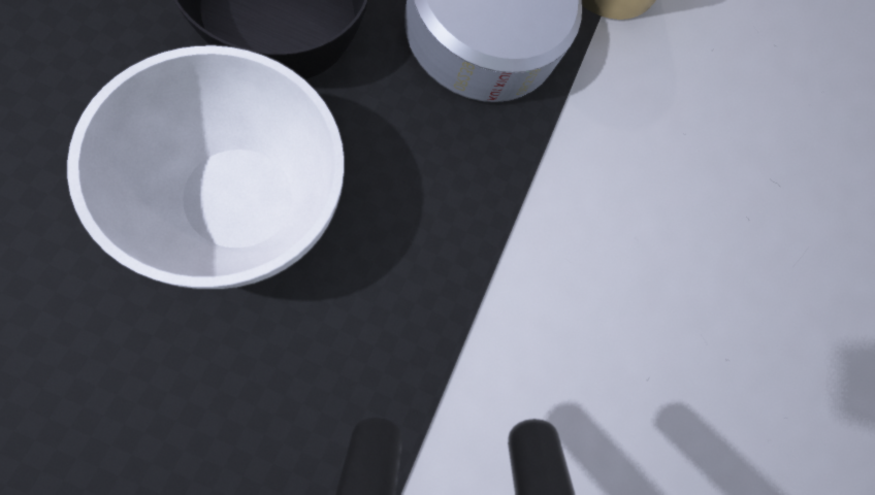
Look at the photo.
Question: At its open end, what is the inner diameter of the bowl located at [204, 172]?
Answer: roughly 8.6 cm

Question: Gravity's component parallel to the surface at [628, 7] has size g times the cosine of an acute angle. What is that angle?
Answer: roughly 1 degree

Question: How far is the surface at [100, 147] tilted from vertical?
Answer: roughly 8 degrees

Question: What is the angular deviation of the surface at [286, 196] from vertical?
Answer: roughly 89 degrees

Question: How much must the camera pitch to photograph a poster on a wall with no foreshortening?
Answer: roughly 73 degrees

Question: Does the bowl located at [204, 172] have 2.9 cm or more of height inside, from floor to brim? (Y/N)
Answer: Y

